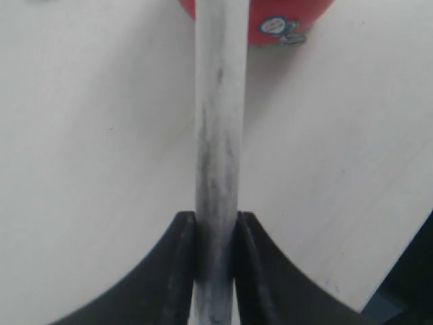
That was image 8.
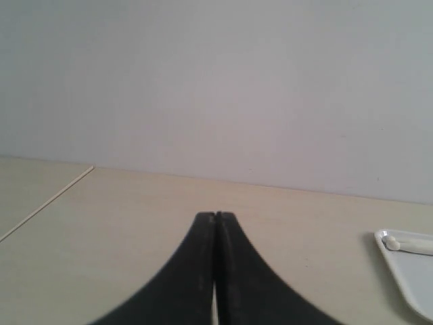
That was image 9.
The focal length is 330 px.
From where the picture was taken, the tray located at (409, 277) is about 456 millimetres away.
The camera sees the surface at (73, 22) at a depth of 626 millimetres.
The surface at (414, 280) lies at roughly 453 millimetres from the camera.
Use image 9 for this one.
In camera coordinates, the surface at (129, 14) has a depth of 605 millimetres.
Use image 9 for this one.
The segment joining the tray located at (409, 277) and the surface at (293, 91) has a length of 346 millimetres.
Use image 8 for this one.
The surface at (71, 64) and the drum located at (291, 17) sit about 202 millimetres from each other.
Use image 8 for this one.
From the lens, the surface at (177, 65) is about 294 millimetres away.
